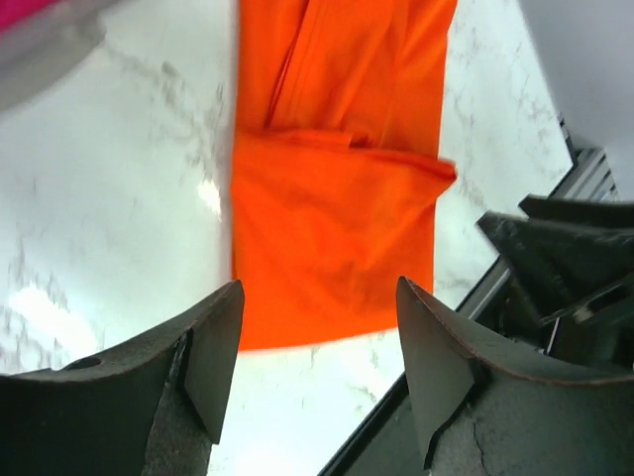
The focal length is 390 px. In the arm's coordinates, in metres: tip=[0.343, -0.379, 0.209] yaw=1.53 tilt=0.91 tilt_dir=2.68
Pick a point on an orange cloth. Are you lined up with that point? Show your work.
Orange cloth: pixel (340, 178)
Going straight down, the gripper lands at: (210, 246)
Error right in the picture ~ 0.108 m
Error up in the picture ~ 0.057 m
Picture right, in the arm's axes = (cos(yaw), sin(yaw)) = (cos(1.53), sin(1.53)) = (0.041, 0.999)
Picture up, in the arm's axes = (-sin(yaw), cos(yaw)) = (-0.999, 0.041)
Move = error right * picture right + error up * picture up = 0.108 * (0.041, 0.999) + 0.057 * (-0.999, 0.041) = (-0.053, 0.110) m
New position = tip + move = (0.343, -0.379) + (-0.053, 0.110) = (0.290, -0.269) m
Length of the move = sqrt((-0.053)**2 + 0.110**2) = 0.122 m
Lined up (within 0.02 m)? 0.122 >= 0.02, so no
